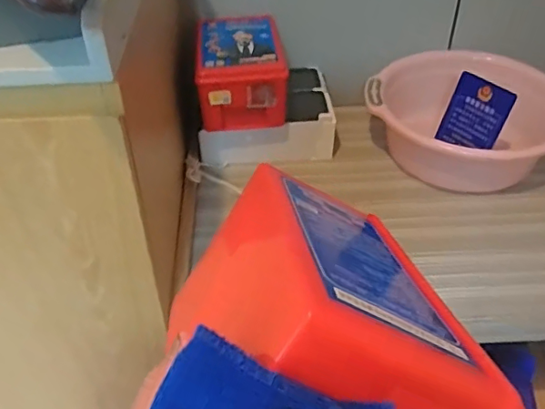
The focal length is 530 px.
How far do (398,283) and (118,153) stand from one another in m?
0.295

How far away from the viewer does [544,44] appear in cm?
99.2

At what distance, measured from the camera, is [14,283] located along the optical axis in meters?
0.574

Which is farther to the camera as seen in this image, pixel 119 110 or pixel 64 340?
pixel 64 340

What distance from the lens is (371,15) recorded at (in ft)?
3.123

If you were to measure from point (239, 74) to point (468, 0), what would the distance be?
454 mm

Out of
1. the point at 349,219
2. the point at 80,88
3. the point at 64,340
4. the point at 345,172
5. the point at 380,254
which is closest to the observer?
the point at 380,254

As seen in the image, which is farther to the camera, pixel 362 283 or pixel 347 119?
pixel 347 119

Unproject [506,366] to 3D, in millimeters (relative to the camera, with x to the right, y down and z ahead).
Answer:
(418, 289, 966)

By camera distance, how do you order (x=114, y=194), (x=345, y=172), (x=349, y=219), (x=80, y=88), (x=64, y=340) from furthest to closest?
1. (x=345, y=172)
2. (x=64, y=340)
3. (x=114, y=194)
4. (x=80, y=88)
5. (x=349, y=219)

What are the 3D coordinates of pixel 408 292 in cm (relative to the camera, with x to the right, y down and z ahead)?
(6.7, 4.3, 26.4)

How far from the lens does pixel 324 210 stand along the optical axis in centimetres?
31.8

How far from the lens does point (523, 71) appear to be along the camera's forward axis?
0.873 metres

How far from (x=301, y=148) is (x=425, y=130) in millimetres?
253

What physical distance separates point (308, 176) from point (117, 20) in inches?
19.43

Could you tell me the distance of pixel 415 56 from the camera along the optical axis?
0.934 meters

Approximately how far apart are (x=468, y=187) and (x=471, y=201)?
0.079 feet

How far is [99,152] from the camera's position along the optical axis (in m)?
0.463

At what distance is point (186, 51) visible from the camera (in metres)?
0.889

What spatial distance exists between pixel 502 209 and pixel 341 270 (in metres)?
0.678

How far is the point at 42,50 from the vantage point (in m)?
0.420

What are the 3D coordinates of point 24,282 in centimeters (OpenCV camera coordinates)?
(-27.0, 8.5, 57.5)
